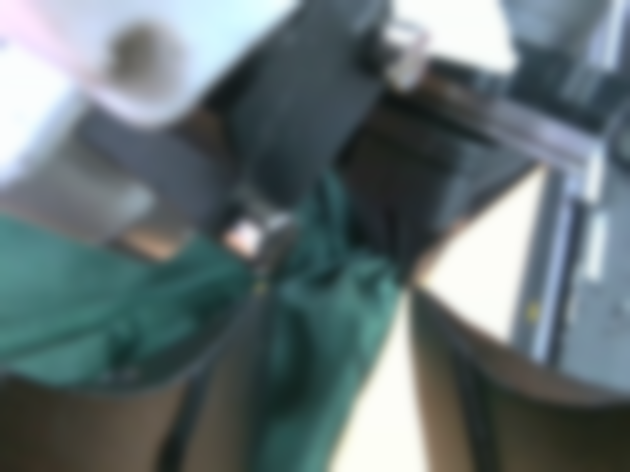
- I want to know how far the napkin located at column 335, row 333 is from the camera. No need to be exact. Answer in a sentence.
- The estimated depth of the napkin located at column 335, row 333 from the camera is 17 cm.
